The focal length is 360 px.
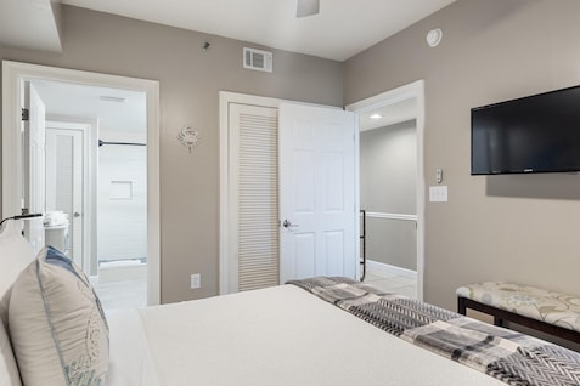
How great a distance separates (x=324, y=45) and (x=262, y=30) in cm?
68

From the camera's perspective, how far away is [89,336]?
3.09ft

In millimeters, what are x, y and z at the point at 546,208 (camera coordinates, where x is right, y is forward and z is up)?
(1589, 2235, -93)

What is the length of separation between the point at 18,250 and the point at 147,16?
2.35 m

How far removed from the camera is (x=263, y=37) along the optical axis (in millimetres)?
3375

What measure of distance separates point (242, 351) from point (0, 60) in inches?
109

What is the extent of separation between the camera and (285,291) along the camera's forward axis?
206cm

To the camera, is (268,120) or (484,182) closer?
(484,182)

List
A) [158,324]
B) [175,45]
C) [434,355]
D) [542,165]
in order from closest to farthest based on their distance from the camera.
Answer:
[434,355]
[158,324]
[542,165]
[175,45]

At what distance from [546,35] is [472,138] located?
0.74 meters

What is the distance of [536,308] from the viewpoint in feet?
6.24

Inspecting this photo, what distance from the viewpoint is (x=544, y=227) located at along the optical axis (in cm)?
225

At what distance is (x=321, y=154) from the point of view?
368 centimetres

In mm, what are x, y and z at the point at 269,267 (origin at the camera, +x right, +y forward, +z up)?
(-199, 3546, -726)

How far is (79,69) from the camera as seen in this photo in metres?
2.83

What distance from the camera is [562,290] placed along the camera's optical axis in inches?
84.8

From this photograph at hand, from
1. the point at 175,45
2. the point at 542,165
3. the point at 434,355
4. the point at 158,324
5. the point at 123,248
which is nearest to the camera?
the point at 434,355

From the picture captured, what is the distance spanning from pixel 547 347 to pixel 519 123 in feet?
4.94

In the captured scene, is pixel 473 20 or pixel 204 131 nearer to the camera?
pixel 473 20

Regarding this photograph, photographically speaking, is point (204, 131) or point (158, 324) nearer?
point (158, 324)

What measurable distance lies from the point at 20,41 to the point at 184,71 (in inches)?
45.4

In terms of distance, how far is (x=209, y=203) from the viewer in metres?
3.29

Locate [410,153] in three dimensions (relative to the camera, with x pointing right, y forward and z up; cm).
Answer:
(182, 548, 60)
